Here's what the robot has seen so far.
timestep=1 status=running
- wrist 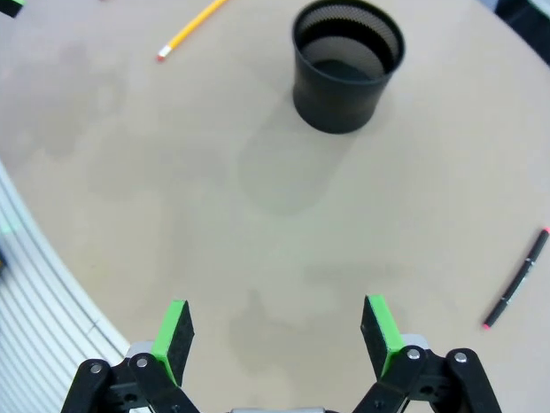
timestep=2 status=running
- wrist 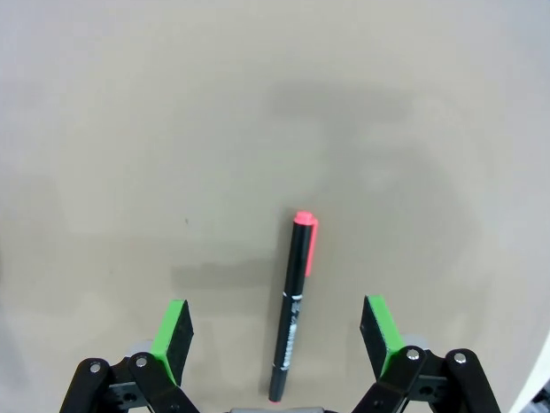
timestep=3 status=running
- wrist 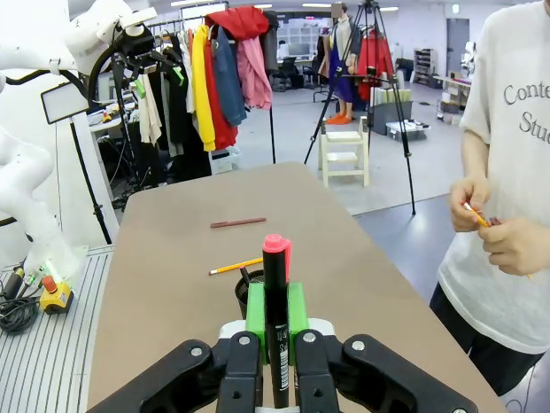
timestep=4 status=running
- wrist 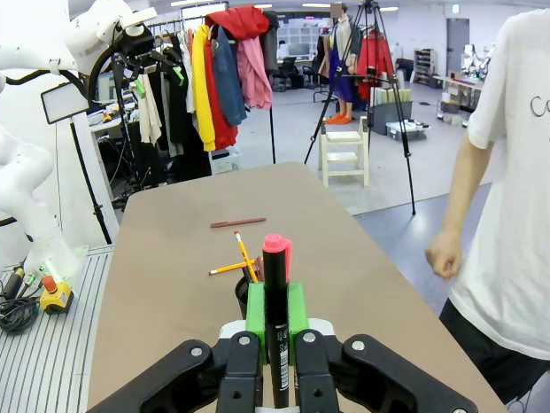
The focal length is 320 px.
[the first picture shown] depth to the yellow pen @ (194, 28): 0.320 metres
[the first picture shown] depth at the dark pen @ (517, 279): 0.262 metres
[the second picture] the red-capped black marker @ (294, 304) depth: 0.182 metres
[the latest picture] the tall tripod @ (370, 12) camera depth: 2.107 metres
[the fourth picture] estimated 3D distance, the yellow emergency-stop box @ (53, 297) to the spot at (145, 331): 0.413 metres
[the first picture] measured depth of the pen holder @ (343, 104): 0.237 metres
